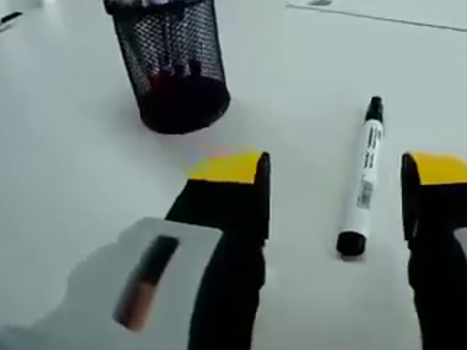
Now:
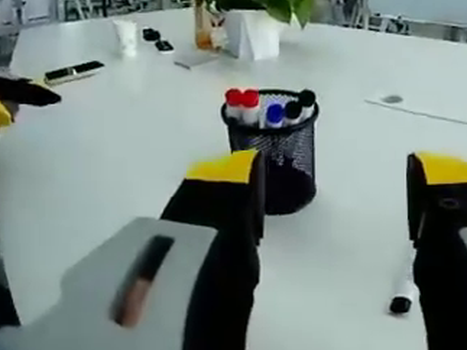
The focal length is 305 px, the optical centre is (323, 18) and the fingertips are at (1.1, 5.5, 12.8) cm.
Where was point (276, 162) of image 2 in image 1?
[181, 71]
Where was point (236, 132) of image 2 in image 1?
[120, 21]
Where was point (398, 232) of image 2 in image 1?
[335, 139]
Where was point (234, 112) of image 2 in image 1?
out of view
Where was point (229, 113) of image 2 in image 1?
out of view
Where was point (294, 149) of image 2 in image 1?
[195, 44]
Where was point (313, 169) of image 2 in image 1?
[222, 70]
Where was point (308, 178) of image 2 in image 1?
[220, 85]
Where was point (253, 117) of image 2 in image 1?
out of view
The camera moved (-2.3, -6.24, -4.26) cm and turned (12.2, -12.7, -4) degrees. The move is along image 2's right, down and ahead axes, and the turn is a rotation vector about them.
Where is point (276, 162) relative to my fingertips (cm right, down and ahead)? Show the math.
Match in image 1: (181, 71)
Lens distortion: too large to triangulate
Depth by eye: about 23.3 cm
Right of the camera: about -3.9 cm
Down from the camera: about 12.1 cm
Offset = (right, down, depth) - fingertips = (-3.9, 12.1, 23.3) - (1.1, 5.5, 12.8) = (-5.0, 6.6, 10.5) cm
Between the fingers? no
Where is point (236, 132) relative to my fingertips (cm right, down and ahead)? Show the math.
Match in image 1: (120, 21)
Lens distortion: too large to triangulate
Depth by eye: about 23.2 cm
Right of the camera: about -7.2 cm
Down from the camera: about 9.4 cm
Offset = (right, down, depth) - fingertips = (-7.2, 9.4, 23.2) - (1.1, 5.5, 12.8) = (-8.3, 3.9, 10.4) cm
Between the fingers? no
